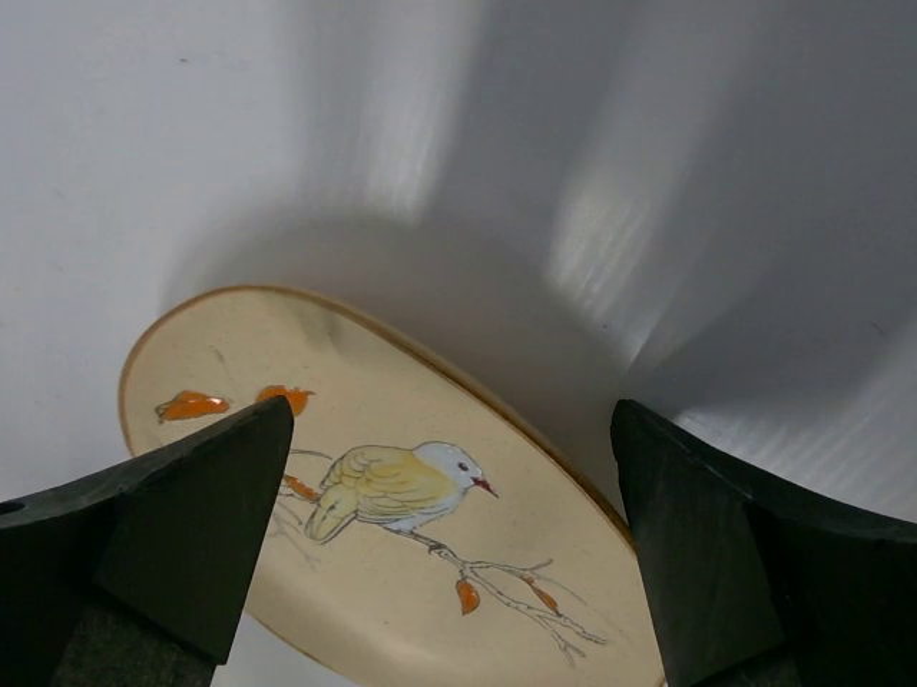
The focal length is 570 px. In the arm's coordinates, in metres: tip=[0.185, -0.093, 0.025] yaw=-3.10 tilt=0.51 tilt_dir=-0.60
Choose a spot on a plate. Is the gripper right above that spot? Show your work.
Plate: at (389, 495)
Spot straight below the gripper: (459, 398)
Error right in the picture ≈ -0.027 m
Error up in the picture ≈ -0.052 m
Picture right, in the arm's axes = (cos(yaw), sin(yaw)) = (cos(-3.10), sin(-3.10)) = (-0.999, -0.042)
Picture up, in the arm's axes = (-sin(yaw), cos(yaw)) = (0.042, -0.999)
Move = error right × picture right + error up × picture up = -0.027 × (-0.999, -0.042) + (-0.052) × (0.042, -0.999) = (0.025, 0.053) m
New position = tip + move = (0.185, -0.093) + (0.025, 0.053) = (0.210, -0.040) m
Length of the move = √(0.025² + 0.053²) = 0.059 m
Lined up (within 0.02 m)? 0.059 ≥ 0.02, so no
